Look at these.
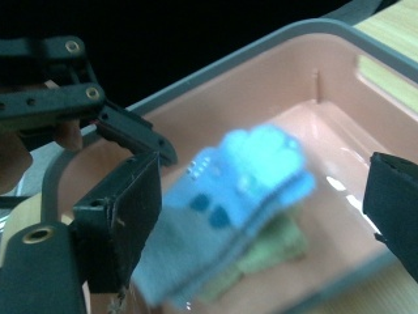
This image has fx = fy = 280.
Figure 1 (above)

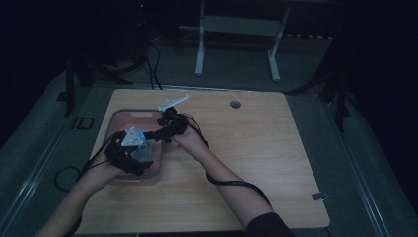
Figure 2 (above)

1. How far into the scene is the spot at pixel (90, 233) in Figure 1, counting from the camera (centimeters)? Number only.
6.6
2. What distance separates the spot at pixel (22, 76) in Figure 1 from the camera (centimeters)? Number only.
13.3
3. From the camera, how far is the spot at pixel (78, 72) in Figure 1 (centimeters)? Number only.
13.8
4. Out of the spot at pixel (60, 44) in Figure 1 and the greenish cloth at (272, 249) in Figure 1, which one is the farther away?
greenish cloth at (272, 249) in Figure 1
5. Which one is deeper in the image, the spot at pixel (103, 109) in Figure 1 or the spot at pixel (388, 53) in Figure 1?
spot at pixel (388, 53) in Figure 1
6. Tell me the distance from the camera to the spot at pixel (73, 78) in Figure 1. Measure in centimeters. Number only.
13.5
